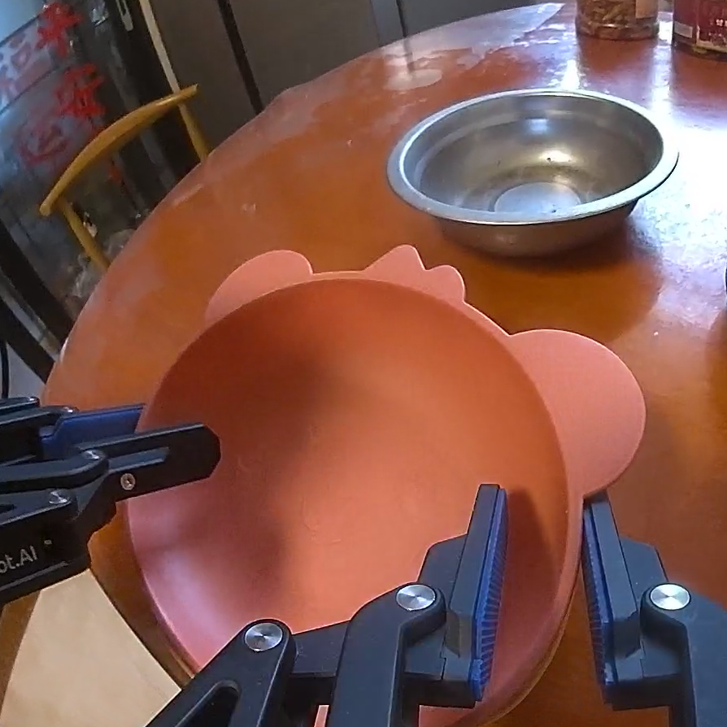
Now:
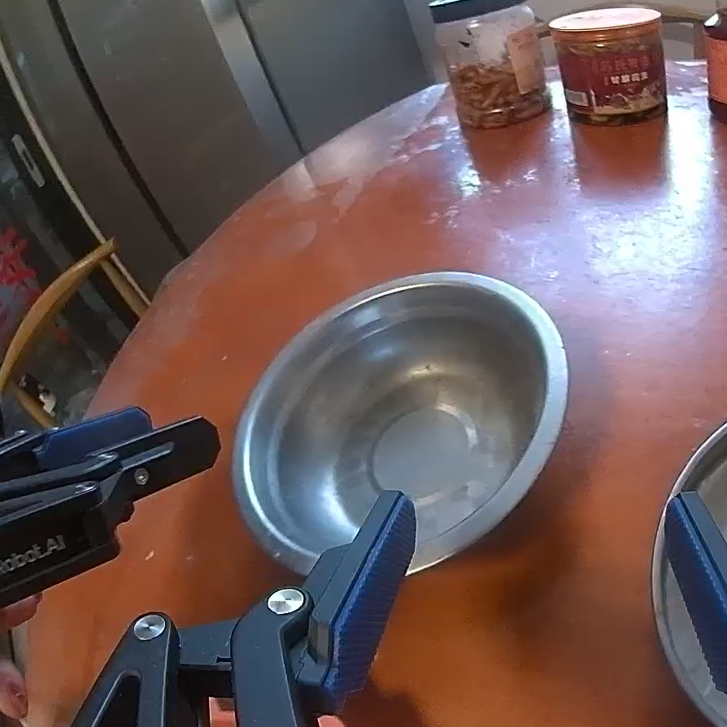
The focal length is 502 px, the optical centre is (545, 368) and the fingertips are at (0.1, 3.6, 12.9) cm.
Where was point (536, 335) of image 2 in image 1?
[656, 135]
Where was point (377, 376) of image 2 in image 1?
[509, 154]
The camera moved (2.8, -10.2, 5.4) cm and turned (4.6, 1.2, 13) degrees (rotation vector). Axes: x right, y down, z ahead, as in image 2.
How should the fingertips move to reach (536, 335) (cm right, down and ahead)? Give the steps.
Same point in image 1: (656, 135)
Lens distortion: too large to triangulate
Depth ≈ 19.6 cm
Right of the camera = (x - centre x) * depth / focal length = (536 - 545) * 19.6 / 502 = -0.4 cm
Down from the camera = (y - centre y) * depth / focal length = (335 - 368) * 19.6 / 502 = -1.3 cm
Offset = (right, down, depth) - fingertips = (-0.4, -1.3, 19.6) - (0.1, 3.6, 12.9) = (-0.5, -4.9, 6.7) cm
Between the fingers? no
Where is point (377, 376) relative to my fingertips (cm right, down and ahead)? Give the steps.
Same point in image 1: (509, 154)
Lens distortion: too large to triangulate
Depth ≈ 23.9 cm
Right of the camera ≈ -8.3 cm
Down from the camera ≈ 0.4 cm
Offset = (right, down, depth) - fingertips = (-8.3, 0.4, 23.9) - (0.1, 3.6, 12.9) = (-8.4, -3.2, 11.0) cm
Between the fingers? no
